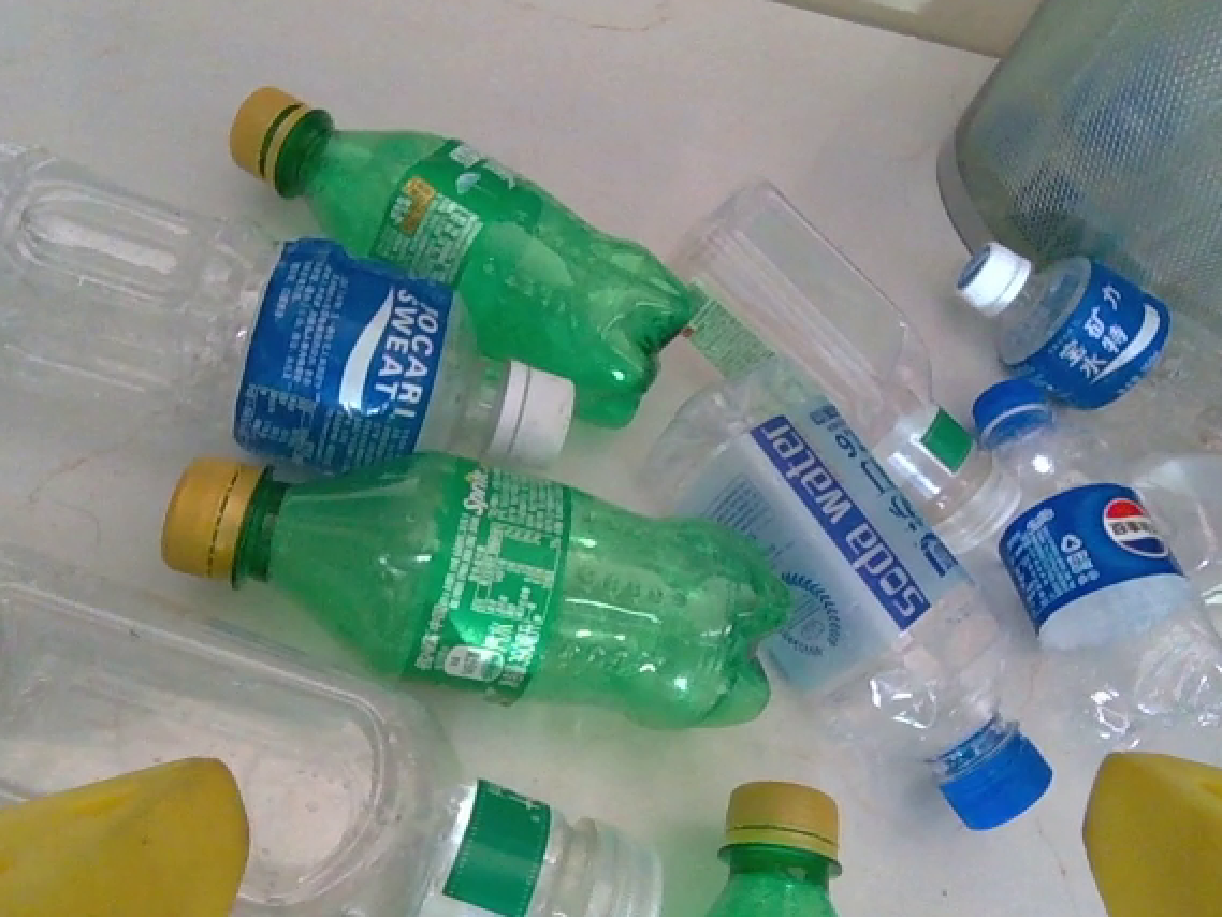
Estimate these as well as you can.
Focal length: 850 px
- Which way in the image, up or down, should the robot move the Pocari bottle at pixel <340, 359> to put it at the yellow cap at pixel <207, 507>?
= down
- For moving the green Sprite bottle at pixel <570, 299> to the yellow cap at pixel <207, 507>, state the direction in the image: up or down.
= down
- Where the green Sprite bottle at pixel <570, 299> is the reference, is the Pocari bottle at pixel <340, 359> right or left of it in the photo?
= left
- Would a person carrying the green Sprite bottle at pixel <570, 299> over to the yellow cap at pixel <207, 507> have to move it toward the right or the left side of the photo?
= left
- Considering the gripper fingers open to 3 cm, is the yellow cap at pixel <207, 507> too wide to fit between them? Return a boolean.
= false
